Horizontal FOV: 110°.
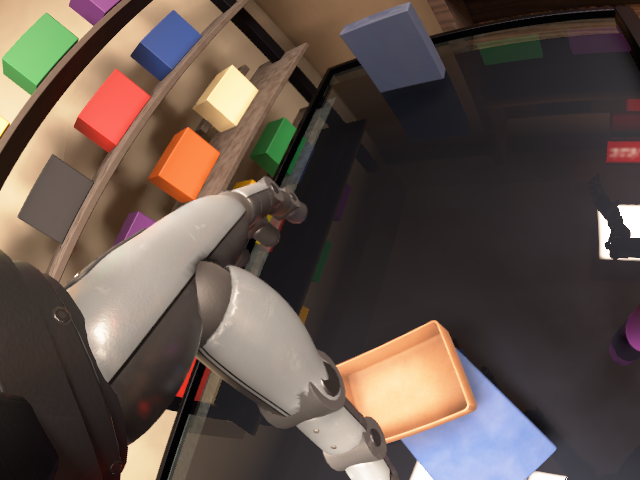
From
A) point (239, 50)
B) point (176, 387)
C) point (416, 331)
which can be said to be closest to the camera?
point (176, 387)

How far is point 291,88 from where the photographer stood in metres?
2.779

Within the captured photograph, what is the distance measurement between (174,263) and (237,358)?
0.030 metres

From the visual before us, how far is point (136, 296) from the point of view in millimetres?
61

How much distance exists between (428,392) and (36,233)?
6.452 feet

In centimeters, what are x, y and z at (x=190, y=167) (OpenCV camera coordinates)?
(-59.9, -33.6, 143.3)

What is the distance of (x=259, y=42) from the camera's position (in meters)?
1.707

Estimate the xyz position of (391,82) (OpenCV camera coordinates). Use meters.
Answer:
(0.197, -0.434, 0.830)

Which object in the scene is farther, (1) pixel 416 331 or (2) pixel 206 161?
(2) pixel 206 161

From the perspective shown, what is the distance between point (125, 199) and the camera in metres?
1.772

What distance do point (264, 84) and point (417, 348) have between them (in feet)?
5.532

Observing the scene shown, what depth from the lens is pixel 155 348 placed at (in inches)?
2.32

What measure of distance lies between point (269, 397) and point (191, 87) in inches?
95.75

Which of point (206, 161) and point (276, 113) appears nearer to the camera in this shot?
point (206, 161)

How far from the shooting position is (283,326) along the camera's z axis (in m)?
0.090

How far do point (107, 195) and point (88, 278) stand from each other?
2.038 metres

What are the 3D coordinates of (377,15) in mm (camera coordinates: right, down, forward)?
(140, -546, 672)

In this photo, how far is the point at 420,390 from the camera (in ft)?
1.405

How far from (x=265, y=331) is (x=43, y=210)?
1.343 m

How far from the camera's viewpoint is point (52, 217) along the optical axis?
97.2cm

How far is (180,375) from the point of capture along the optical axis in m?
0.066

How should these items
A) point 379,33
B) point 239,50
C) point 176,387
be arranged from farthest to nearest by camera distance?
point 239,50, point 379,33, point 176,387

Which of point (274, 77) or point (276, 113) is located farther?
point (276, 113)
